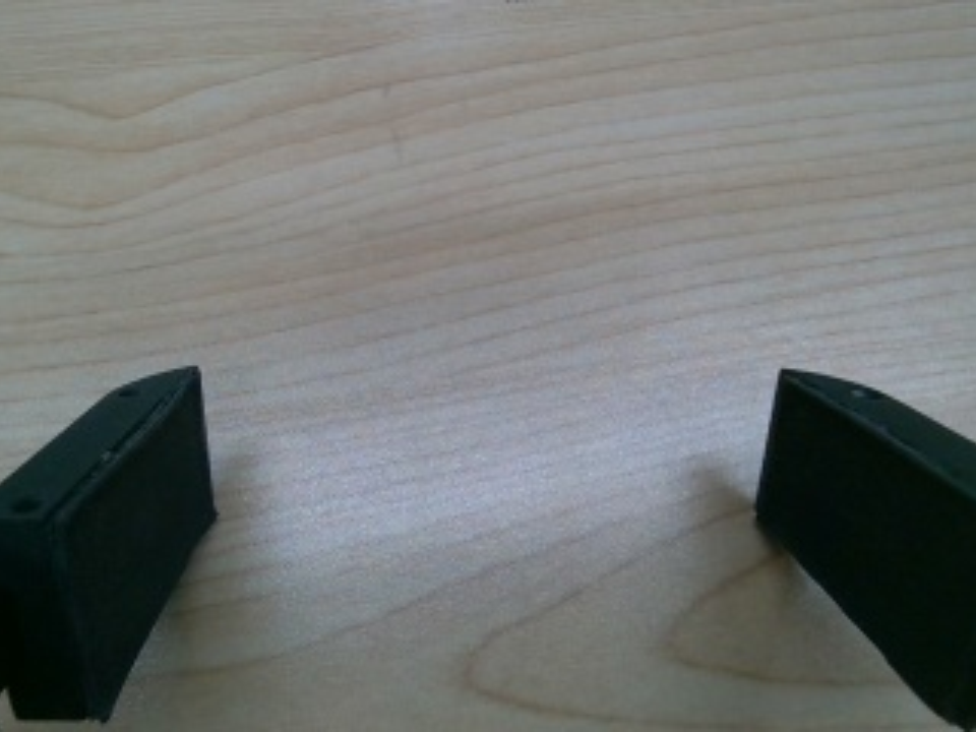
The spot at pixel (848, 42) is 0 centimetres above the tabletop.
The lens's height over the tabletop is 11 centimetres.
